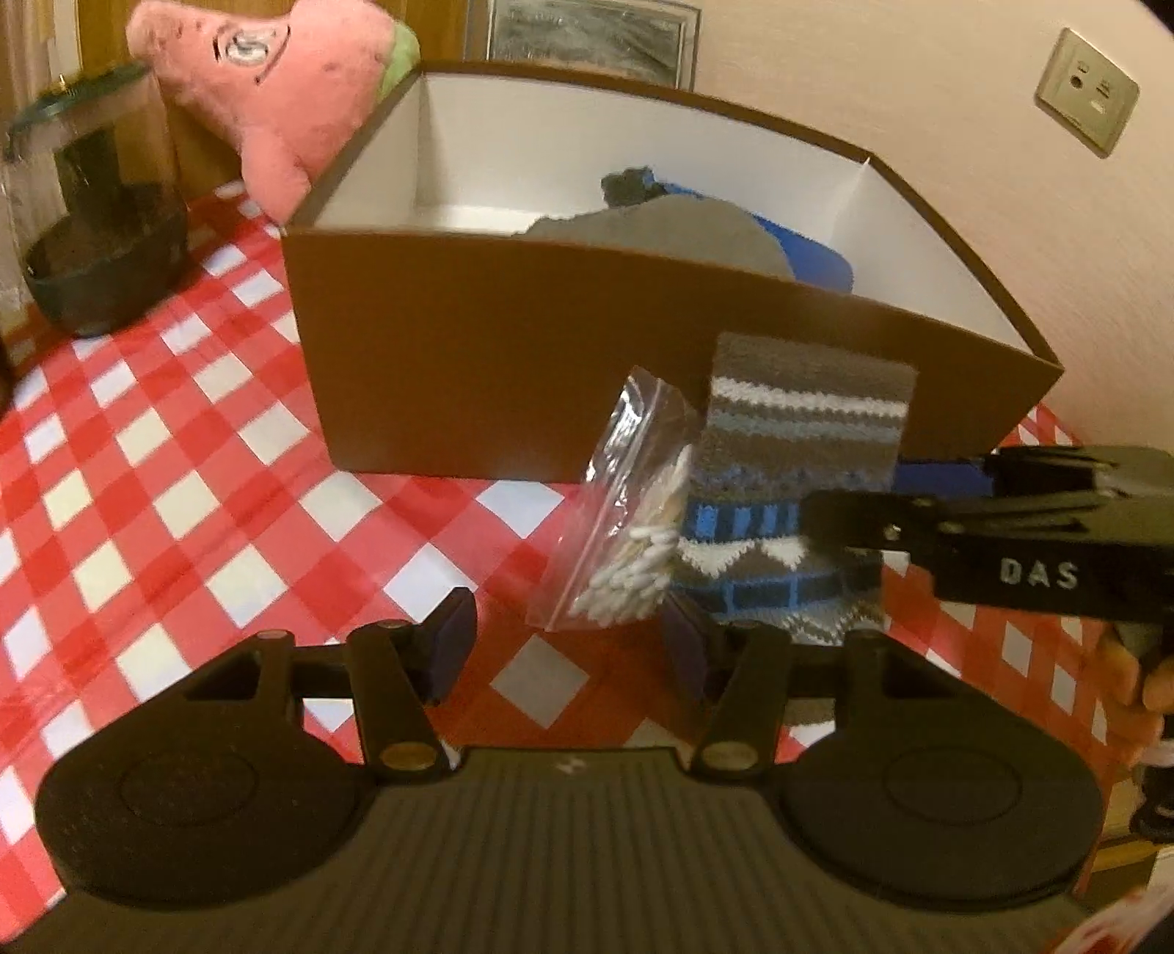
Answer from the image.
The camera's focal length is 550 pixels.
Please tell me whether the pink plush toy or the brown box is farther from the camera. The pink plush toy.
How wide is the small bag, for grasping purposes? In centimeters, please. 3.8 cm.
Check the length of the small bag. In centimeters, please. 8.5 cm.
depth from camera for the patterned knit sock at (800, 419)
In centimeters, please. 17.0 cm.
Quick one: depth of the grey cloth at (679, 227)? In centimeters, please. 28.3 cm.
